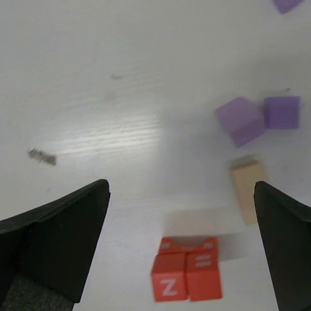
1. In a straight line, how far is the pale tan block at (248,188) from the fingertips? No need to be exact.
12 cm
